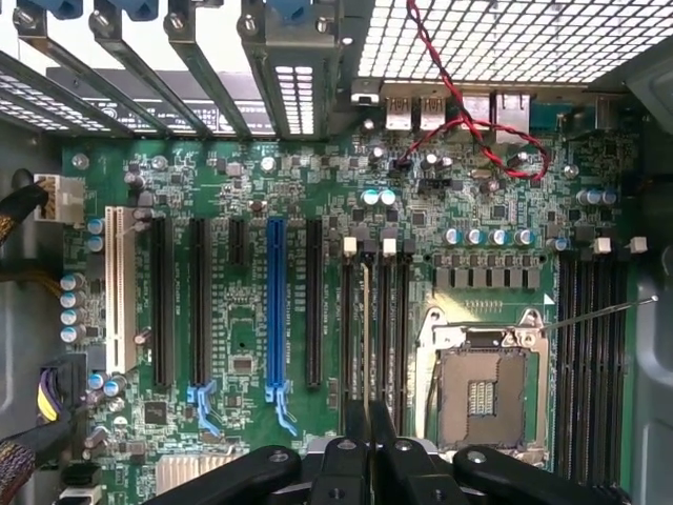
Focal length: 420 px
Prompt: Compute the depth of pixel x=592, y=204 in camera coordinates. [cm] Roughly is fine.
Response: 24

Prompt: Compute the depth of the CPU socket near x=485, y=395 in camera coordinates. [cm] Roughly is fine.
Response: 24

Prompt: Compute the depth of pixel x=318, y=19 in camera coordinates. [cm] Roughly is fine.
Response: 12

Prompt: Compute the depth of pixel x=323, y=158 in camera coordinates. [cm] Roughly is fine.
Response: 23

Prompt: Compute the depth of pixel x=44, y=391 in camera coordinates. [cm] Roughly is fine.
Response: 19

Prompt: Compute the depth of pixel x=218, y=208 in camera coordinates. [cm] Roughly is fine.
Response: 23

